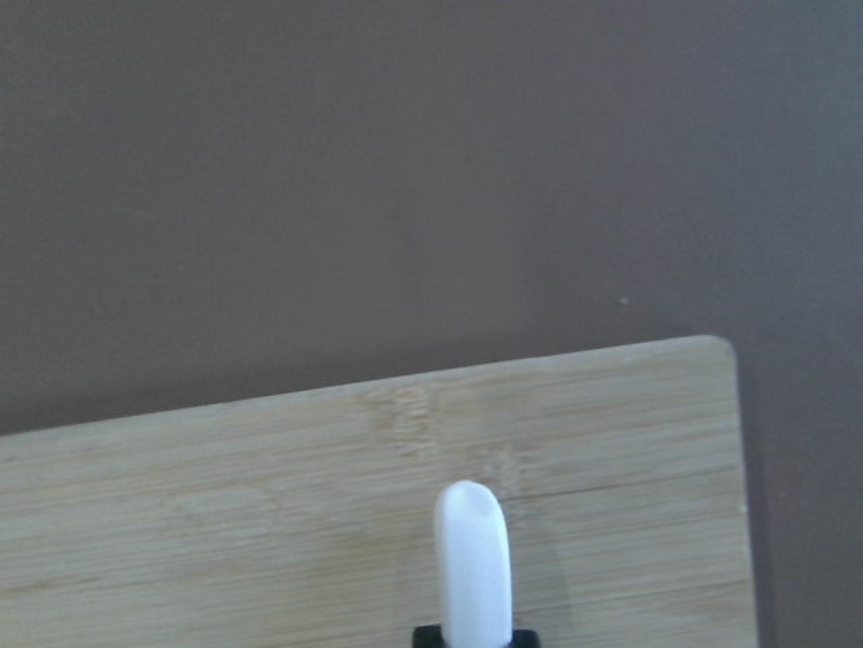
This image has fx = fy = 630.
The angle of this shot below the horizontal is 87 deg.
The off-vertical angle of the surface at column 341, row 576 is 90 deg.
